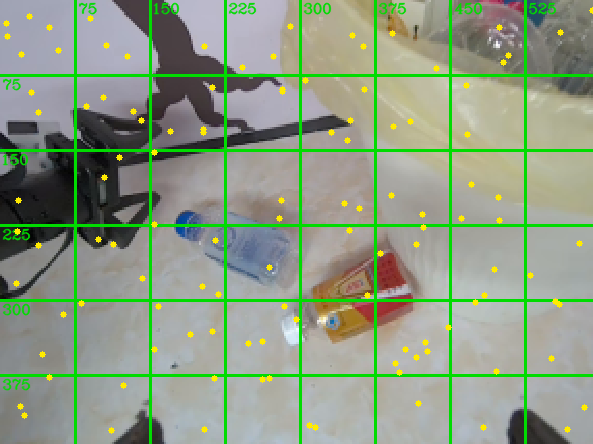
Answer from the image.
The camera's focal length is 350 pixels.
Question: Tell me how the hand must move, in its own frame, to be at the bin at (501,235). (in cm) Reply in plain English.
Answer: I can touch the bin at (501,235) with my fingertips by moving 8.6 centimeters right, 0.4 centimeters up and 9.6 centimeters forward.

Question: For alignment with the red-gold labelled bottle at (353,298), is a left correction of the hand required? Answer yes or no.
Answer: No.

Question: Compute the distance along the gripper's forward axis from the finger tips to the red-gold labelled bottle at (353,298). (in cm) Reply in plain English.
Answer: Along the gripper's pointing direction, the red-gold labelled bottle at (353,298) lies ahead of the fingertips by 21.2 centimeters.

